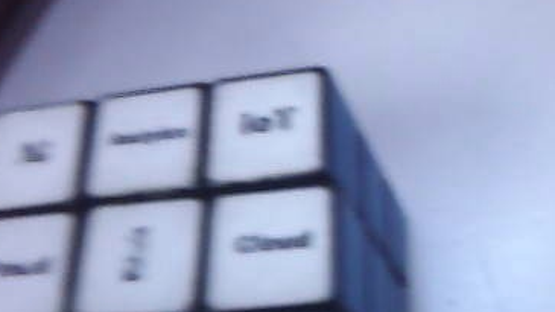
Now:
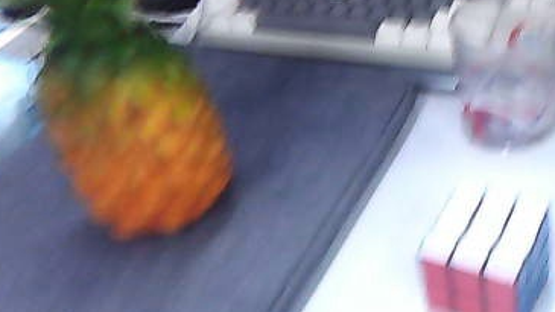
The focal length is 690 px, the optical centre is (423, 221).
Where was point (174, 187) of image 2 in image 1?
out of view
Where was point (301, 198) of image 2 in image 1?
out of view
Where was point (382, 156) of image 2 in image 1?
out of view
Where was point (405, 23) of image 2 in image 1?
out of view
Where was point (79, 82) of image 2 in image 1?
out of view
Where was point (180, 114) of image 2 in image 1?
out of view
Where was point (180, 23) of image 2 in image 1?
out of view
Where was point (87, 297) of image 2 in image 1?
out of view
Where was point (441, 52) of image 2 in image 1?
out of view
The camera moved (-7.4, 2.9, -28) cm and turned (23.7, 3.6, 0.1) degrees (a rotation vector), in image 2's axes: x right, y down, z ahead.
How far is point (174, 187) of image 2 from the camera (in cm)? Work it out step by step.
Same point in image 1: out of view, so can't triangulate
Depth by eye ≈ 42.2 cm
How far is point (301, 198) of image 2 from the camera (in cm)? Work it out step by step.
Same point in image 1: out of view, so can't triangulate
Depth by eye ≈ 46.2 cm
